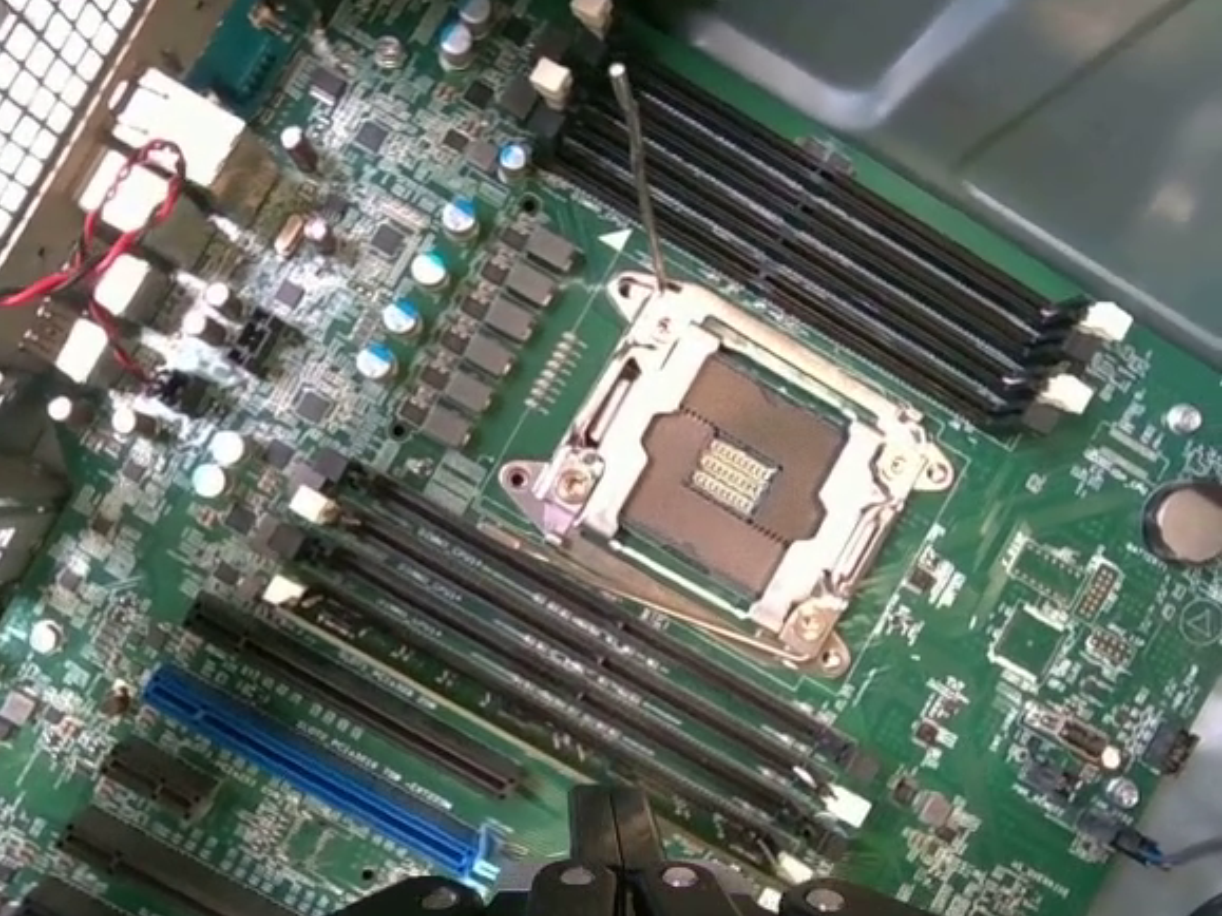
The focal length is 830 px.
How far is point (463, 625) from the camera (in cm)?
20.9
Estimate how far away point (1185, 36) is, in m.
0.141
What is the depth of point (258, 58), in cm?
20.4
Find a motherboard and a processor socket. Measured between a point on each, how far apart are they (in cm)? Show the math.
Motherboard: pixel (1056, 615), depth ≈ 22.1 cm
Processor socket: pixel (718, 478), depth ≈ 21.6 cm
Difference across the image ≈ 9.9 cm
Depth difference = 22.1 − 21.6 = 0.5 cm
Distance = √(difference across the image² + depth difference²) = √(9.9² + 0.5²) = 9.9 cm
